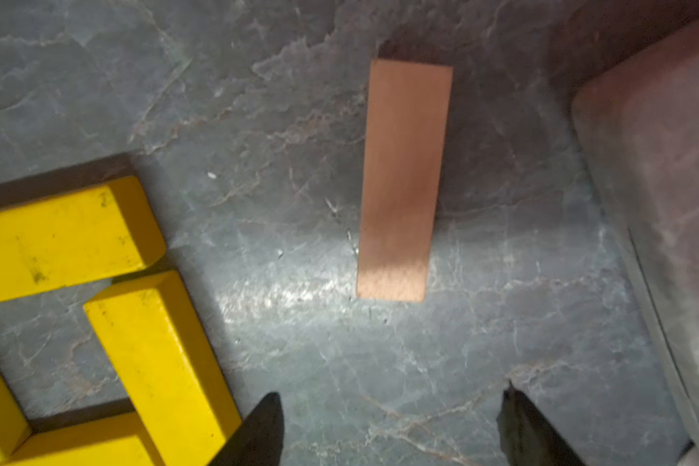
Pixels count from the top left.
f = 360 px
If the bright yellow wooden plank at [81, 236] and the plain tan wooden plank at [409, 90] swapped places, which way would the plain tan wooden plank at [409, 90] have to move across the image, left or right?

left

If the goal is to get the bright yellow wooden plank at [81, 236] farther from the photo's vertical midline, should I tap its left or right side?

right

